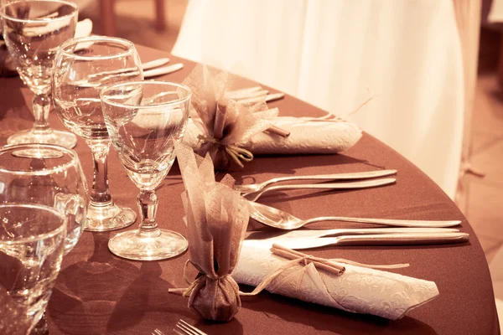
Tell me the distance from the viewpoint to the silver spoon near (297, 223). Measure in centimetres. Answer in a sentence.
I'd say 95.0 cm.

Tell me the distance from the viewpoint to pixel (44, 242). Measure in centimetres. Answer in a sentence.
I'd say 71.3 cm.

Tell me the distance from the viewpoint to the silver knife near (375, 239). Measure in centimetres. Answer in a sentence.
I'd say 93.2 cm.

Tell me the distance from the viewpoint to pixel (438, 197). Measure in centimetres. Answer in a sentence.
I'd say 103.4 cm.

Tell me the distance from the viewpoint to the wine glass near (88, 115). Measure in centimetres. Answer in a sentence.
I'd say 95.9 cm.

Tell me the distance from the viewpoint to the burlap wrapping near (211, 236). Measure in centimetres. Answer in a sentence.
I'd say 80.3 cm.

